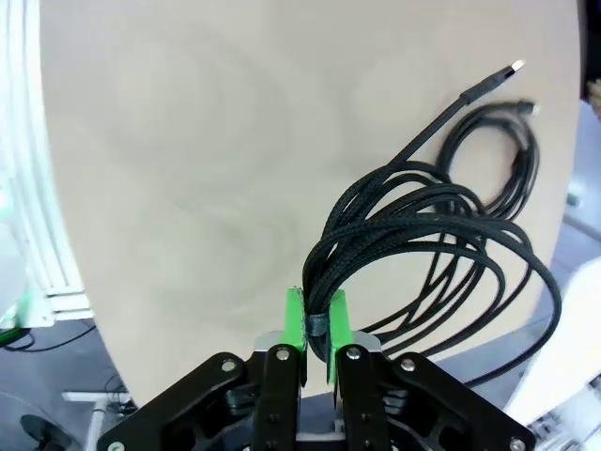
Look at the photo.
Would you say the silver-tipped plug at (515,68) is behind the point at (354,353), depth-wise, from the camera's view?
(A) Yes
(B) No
A
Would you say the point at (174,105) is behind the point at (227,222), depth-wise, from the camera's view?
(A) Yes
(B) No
B
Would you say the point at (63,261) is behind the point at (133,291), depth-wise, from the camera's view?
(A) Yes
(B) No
A
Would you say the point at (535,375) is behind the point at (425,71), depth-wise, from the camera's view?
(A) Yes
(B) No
A
